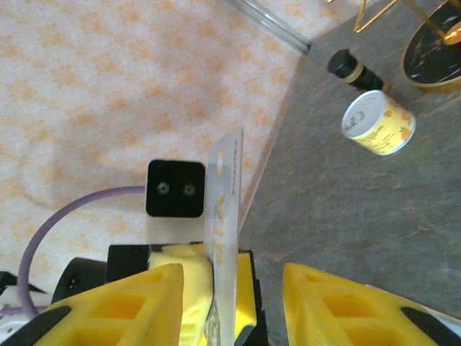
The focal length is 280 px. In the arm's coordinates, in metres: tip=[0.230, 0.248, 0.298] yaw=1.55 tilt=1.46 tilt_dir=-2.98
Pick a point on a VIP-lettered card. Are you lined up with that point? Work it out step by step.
VIP-lettered card: at (224, 210)
Going straight down, the gripper lands at: (234, 276)
Gap right in the picture ≈ 0.002 m
Gap up in the picture ≈ 0.025 m
Picture right, in the arm's axes = (cos(yaw), sin(yaw)) = (cos(1.55), sin(1.55)) = (0.021, 1.000)
Picture up, in the arm's axes = (-sin(yaw), cos(yaw)) = (-1.000, 0.021)
Move = gap right × picture right + gap up × picture up = 0.002 × (0.021, 1.000) + 0.025 × (-1.000, 0.021) = (-0.025, 0.003) m
Goal = tip + move = (0.230, 0.248) + (-0.025, 0.003) = (0.205, 0.251) m
Distance to move = √((-0.025)² + 0.003²) = 0.025 m
Lined up (within 0.02 m)? 0.025 ≥ 0.02, so no
